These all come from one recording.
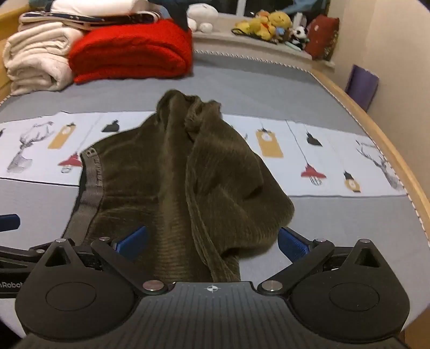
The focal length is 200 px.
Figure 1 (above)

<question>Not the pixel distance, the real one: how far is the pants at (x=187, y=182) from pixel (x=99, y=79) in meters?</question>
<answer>0.853 meters</answer>
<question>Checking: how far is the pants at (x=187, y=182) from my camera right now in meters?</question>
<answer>0.290 meters</answer>
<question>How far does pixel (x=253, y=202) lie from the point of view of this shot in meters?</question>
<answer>0.374 meters</answer>
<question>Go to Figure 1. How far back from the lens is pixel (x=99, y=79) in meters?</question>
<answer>0.771 meters</answer>
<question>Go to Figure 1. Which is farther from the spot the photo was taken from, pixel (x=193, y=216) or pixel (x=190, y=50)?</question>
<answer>pixel (x=190, y=50)</answer>
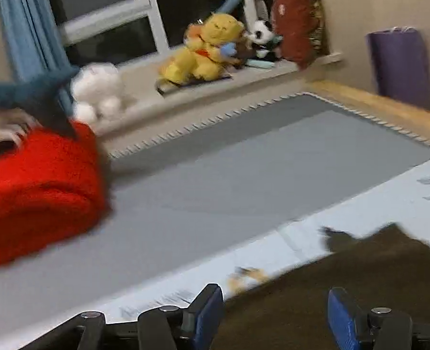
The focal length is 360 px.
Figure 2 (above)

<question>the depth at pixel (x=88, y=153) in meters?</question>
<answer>1.041 meters</answer>
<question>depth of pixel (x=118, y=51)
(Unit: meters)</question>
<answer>2.039 meters</answer>
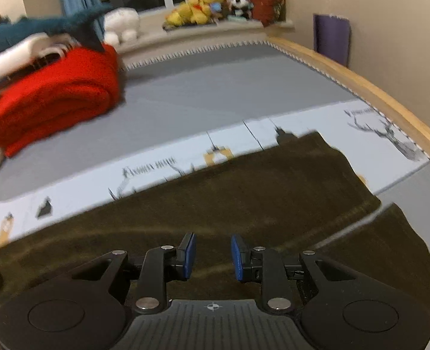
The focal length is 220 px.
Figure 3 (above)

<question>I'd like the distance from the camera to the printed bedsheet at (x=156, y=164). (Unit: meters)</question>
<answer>0.491 meters</answer>
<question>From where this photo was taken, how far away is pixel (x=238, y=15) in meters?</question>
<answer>1.158 meters</answer>
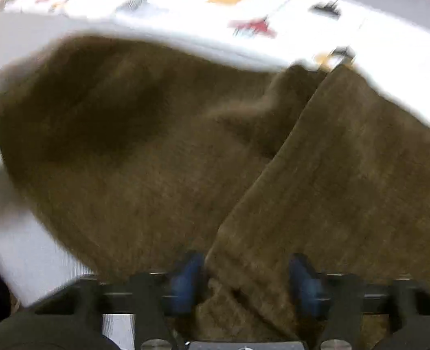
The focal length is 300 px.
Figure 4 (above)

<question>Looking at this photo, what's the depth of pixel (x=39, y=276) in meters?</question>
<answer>0.193 meters</answer>
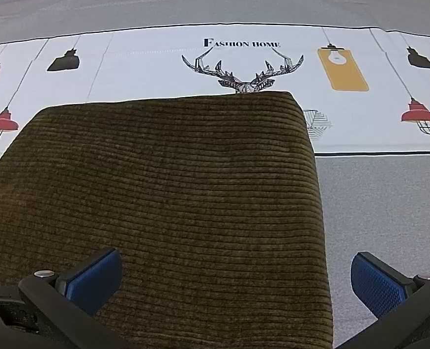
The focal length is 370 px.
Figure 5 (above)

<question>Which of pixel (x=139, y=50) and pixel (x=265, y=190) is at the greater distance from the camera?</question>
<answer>pixel (x=139, y=50)</answer>
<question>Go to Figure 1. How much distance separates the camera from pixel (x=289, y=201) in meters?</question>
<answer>0.374 meters</answer>
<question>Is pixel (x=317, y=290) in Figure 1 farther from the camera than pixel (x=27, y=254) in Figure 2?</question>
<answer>no</answer>
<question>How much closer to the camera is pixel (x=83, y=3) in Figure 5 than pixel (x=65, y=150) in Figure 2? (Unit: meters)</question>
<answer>0.224 meters</answer>
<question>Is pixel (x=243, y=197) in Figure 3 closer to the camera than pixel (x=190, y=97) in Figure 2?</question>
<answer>yes</answer>
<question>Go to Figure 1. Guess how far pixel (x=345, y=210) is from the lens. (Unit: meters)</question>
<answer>0.401 meters</answer>
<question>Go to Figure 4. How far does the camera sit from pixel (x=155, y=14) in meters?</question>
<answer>0.438 meters</answer>
